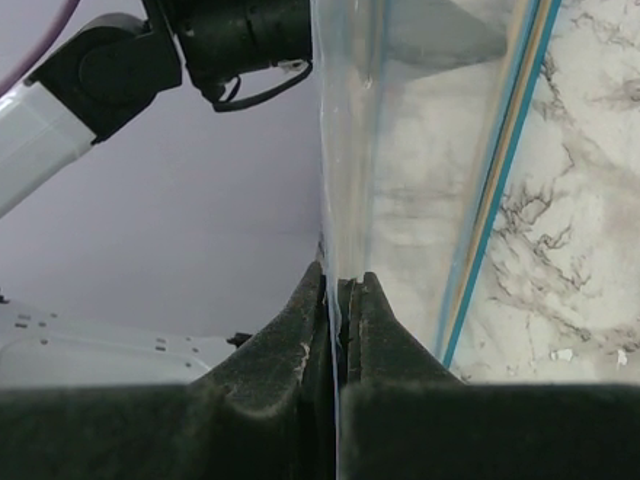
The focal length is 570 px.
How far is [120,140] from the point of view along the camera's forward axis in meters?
0.708

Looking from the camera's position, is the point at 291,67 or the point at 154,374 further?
the point at 154,374

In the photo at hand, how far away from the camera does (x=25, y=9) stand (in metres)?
0.628

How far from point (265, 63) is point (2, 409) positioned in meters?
0.368

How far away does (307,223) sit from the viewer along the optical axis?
80.2 cm

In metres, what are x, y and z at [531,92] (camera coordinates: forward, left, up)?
(0.351, -0.136, 0.095)

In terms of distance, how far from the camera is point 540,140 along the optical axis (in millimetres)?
339

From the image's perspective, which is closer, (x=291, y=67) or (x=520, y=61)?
(x=520, y=61)

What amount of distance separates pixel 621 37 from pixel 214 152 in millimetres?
541

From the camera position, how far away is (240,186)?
2.492 ft

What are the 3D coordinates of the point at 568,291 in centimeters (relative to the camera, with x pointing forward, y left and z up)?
(30.7, -13.8, -2.9)

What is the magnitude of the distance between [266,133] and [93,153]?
0.683 ft

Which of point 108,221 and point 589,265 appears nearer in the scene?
point 589,265

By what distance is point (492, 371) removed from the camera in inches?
14.81

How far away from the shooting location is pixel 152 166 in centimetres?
72.8

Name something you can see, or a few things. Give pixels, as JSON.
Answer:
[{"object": "clear pane", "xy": [400, 73]}]

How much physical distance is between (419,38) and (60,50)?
0.221m

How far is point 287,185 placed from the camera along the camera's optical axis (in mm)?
771
